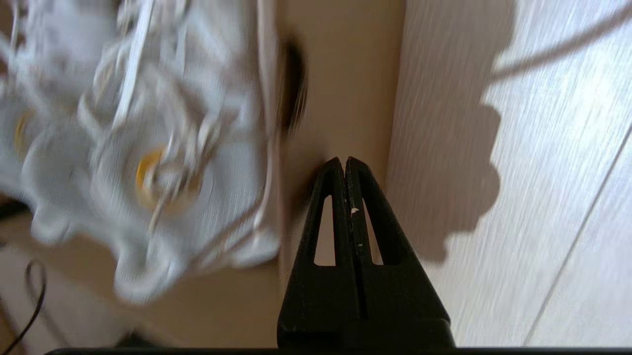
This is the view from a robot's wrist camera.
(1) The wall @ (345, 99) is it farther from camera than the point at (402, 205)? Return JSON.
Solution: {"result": false}
